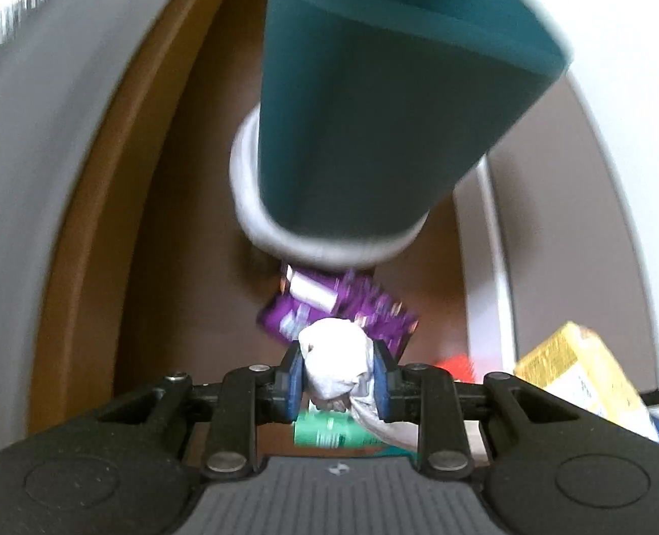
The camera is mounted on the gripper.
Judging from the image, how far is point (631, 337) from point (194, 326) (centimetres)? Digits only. 53.3
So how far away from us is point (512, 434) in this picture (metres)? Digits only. 0.067
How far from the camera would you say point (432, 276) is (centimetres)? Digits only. 63.8
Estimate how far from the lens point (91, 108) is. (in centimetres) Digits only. 24.4
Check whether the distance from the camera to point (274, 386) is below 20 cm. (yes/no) yes
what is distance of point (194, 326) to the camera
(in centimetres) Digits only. 50.3
